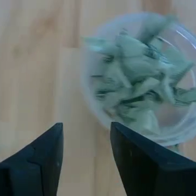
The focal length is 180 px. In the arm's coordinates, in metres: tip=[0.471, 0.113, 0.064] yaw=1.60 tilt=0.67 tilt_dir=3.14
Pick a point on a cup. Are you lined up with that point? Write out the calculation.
Cup: pixel (153, 76)
Where the gripper would land if it went straight down: (82, 141)
Offset right in the image ≈ 0.046 m
Offset up in the image ≈ 0.036 m
Image right, in the arm's axes = (cos(yaw), sin(yaw)) = (cos(1.60), sin(1.60)) = (-0.029, 1.000)
Image up, in the arm's axes = (-sin(yaw), cos(yaw)) = (-1.000, -0.029)
Move = offset right × image right + offset up × image up = 0.046 × (-0.029, 1.000) + 0.036 × (-1.000, -0.029) = (-0.037, 0.045) m
New position = tip + move = (0.471, 0.113) + (-0.037, 0.045) = (0.434, 0.158) m
Length of the move = √((-0.037)² + 0.045²) = 0.058 m
Lined up (within 0.02 m)? 0.058 ≥ 0.02, so no
